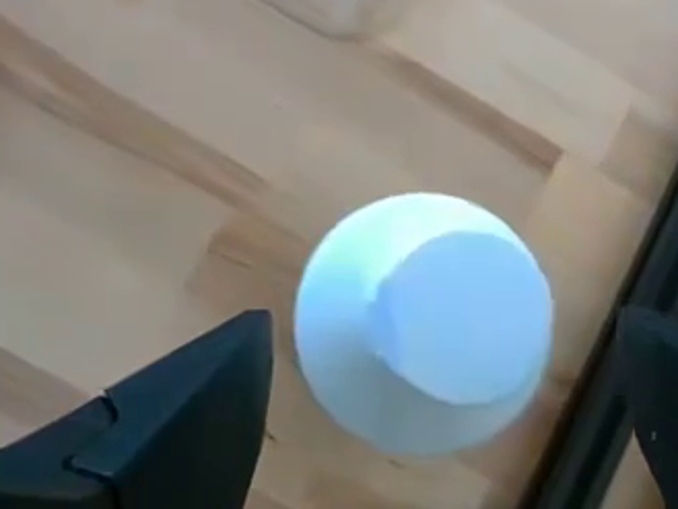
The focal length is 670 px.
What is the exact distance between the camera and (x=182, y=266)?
0.26 m

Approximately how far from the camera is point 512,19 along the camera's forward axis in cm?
27.9

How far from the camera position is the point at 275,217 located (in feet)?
0.86

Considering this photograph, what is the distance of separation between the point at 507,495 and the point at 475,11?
19.7 centimetres

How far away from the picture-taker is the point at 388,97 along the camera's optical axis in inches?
10.68

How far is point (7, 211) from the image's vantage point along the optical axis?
25.6 centimetres

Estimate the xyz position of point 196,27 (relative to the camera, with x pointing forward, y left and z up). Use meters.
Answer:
(0.270, 0.056, 0.091)

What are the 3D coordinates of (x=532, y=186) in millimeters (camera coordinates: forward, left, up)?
(270, -80, 28)

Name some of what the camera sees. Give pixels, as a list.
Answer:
- white-capped bottle [423,326]

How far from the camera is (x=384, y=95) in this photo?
0.27 metres

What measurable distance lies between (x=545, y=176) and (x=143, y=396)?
0.745ft

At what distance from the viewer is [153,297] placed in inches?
10.06

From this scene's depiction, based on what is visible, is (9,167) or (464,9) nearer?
(9,167)

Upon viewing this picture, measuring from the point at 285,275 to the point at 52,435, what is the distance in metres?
0.19

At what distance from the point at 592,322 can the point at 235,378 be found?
21.2 centimetres

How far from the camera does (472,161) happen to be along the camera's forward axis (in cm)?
27.0

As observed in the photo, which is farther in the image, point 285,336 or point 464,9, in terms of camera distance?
point 464,9
